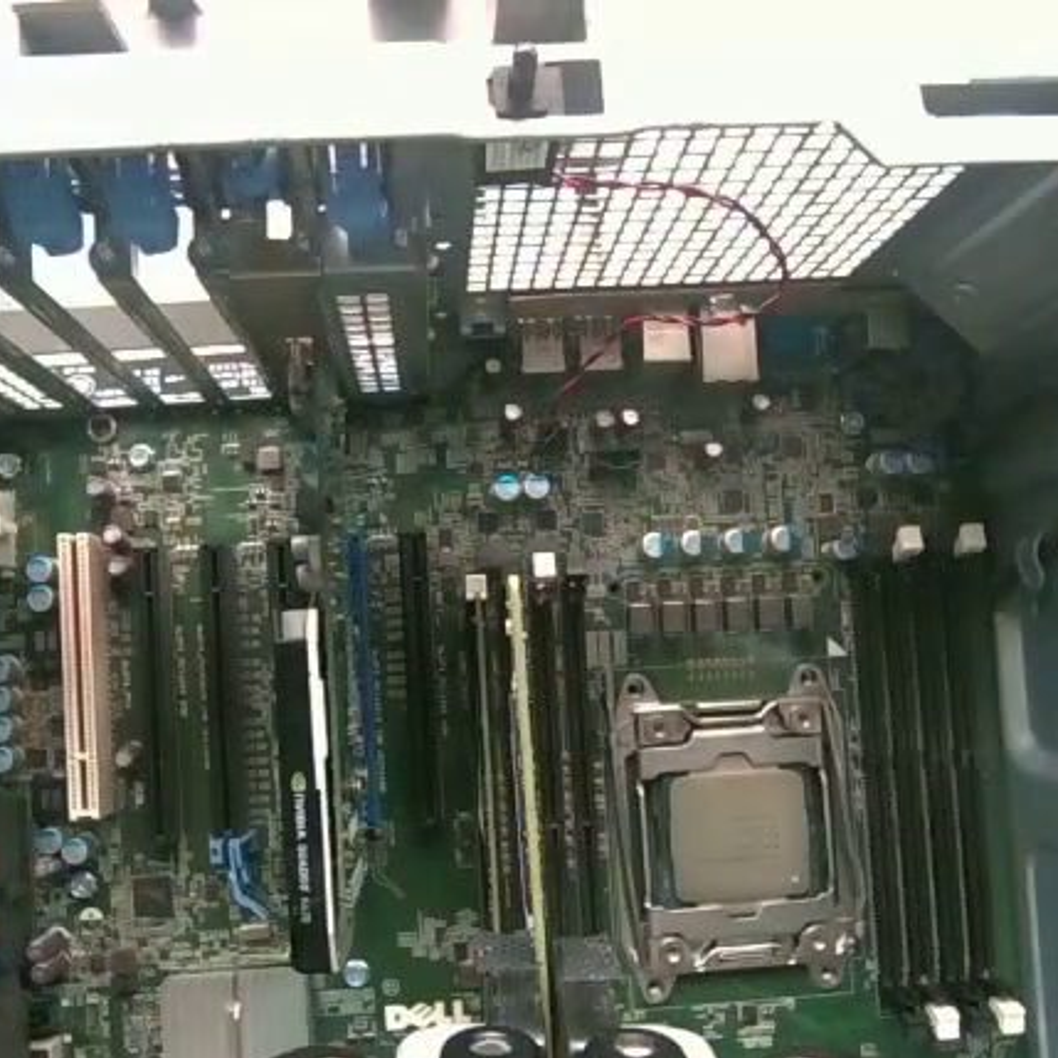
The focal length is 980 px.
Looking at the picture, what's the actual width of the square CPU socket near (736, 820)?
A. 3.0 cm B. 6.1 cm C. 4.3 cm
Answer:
C
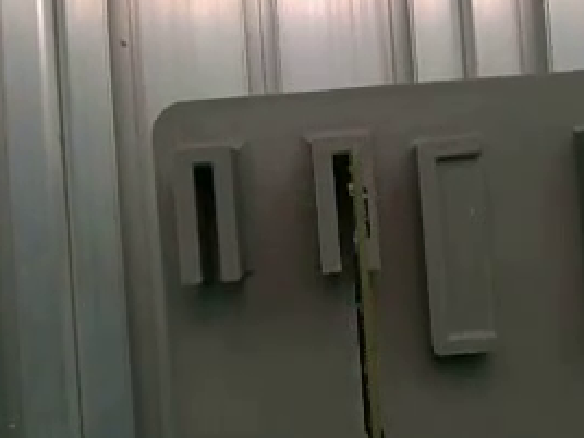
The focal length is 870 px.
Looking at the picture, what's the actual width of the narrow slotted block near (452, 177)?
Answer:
1.9 cm.
